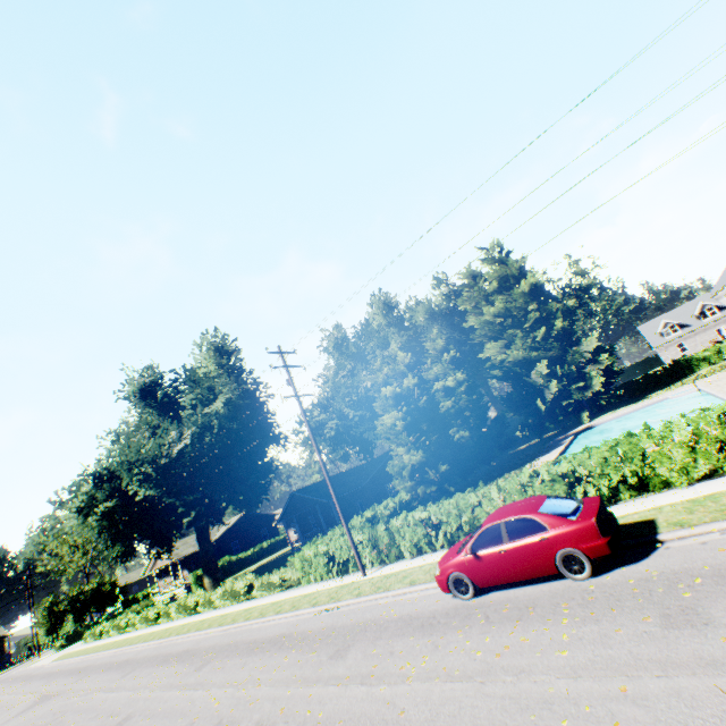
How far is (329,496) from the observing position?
34.3 metres

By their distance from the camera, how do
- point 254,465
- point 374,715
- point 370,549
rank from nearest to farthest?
1. point 374,715
2. point 370,549
3. point 254,465

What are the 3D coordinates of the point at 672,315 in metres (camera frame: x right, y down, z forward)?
(51.39, -7.83, 60.34)

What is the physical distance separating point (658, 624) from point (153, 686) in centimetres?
1756

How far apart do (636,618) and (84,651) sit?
4740 centimetres

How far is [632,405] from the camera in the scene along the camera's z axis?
37.0m

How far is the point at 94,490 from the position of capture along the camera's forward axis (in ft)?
101

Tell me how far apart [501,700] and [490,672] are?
31.3 inches

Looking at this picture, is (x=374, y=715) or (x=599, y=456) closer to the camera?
(x=374, y=715)

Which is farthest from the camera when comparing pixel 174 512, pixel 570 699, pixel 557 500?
pixel 174 512

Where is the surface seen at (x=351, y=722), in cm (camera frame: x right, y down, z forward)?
(-22, 665, 673)

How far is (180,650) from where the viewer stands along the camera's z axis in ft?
59.6

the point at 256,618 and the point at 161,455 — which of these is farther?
the point at 161,455

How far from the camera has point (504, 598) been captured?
347 inches

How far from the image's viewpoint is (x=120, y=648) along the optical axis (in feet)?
87.2

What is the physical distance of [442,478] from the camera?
29.0 m

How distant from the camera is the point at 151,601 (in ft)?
156

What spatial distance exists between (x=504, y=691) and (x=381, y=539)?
37.2 feet

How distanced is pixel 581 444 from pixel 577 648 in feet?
108

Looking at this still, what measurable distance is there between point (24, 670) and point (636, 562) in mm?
64375

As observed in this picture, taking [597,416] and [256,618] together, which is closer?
[256,618]

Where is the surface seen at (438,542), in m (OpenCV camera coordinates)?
(3.14, 7.47, 15.09)

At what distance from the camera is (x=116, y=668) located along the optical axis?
20688 millimetres
